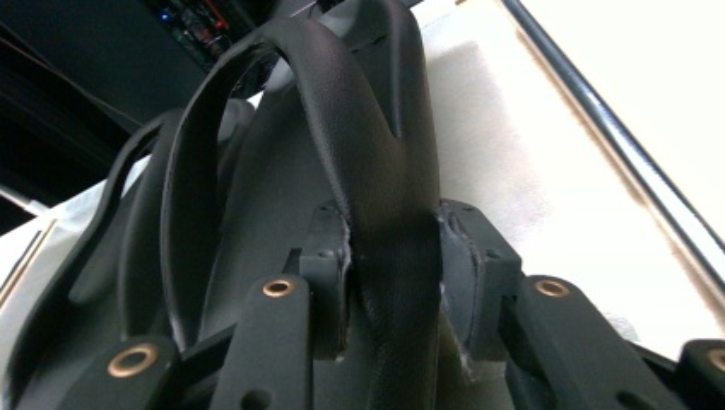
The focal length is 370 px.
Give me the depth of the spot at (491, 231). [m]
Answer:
0.083 m.
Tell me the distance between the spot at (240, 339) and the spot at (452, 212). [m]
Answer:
About 0.058 m apart.
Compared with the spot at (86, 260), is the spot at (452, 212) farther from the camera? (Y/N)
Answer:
N
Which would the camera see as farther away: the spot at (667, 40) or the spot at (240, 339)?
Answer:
It would be the spot at (667, 40).
